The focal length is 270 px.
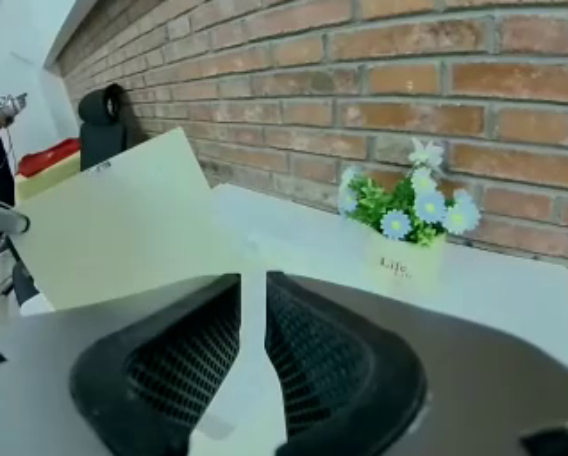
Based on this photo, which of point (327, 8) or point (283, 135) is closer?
point (327, 8)

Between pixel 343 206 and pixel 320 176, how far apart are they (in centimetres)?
17.2

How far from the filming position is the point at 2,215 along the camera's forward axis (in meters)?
0.244

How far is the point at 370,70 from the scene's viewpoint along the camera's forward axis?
36.6 cm

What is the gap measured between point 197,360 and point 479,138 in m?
0.428

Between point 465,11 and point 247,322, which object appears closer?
point 465,11

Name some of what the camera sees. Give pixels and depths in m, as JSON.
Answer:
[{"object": "small flower pot", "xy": [409, 222], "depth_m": 0.334}]

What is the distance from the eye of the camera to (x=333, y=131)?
47.5 centimetres

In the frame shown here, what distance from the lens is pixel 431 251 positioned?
14.79 inches

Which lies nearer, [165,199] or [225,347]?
[225,347]

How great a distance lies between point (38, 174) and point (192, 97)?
1240 mm

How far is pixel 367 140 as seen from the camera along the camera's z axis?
0.447 metres

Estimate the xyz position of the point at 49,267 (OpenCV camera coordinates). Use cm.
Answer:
(-33.3, 8.0, 32.3)

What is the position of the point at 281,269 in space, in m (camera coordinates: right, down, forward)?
(-0.004, 0.073, 0.499)

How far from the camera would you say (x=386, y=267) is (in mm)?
413

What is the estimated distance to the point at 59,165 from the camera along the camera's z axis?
1.258 meters

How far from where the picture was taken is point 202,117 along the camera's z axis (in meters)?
0.687

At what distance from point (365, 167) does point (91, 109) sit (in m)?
1.146
